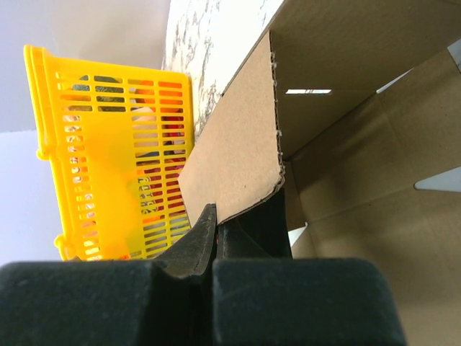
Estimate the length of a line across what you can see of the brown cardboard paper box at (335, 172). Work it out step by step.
Physical span ≈ 14.8 cm
Endpoints: (183, 172), (441, 172)
Span in pixels = 441 − 183 = 258 px
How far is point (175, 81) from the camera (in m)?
0.49
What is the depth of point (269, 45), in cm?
9.2
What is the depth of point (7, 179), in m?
0.77
